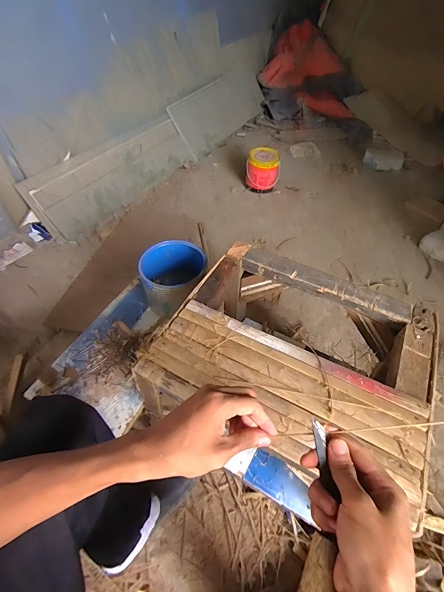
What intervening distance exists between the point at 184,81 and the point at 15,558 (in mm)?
1938

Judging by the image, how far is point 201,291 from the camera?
0.607 meters

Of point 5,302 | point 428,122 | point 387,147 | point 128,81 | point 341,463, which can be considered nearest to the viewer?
point 341,463

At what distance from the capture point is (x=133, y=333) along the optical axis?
0.705 m

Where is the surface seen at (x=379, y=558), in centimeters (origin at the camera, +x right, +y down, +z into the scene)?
(11.2, 18.8, 22.4)

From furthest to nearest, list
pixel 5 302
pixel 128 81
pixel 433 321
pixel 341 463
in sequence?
pixel 128 81 > pixel 5 302 > pixel 433 321 > pixel 341 463

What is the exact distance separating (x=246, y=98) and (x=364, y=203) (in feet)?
3.401

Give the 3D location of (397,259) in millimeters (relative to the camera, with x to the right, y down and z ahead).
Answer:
(698, -146, 1241)

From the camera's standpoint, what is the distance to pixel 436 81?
6.659ft

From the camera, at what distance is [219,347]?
1.660 ft

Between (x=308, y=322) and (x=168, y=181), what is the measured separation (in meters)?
1.000

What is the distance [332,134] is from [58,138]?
1.574m

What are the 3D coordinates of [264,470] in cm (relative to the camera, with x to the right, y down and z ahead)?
(8.2, 33.6, 60.2)

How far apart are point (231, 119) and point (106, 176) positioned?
37.75 inches

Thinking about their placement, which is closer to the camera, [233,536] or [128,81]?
[233,536]

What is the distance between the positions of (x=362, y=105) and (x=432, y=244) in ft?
4.553

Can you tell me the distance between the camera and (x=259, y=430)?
31.1 centimetres

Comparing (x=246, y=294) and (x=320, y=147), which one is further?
(x=320, y=147)

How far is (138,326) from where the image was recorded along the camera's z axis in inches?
28.51

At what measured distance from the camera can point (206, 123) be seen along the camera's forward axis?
1792 millimetres

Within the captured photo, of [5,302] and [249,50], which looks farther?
[249,50]

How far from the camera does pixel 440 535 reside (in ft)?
2.158

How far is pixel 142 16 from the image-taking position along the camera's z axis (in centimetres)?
137.5
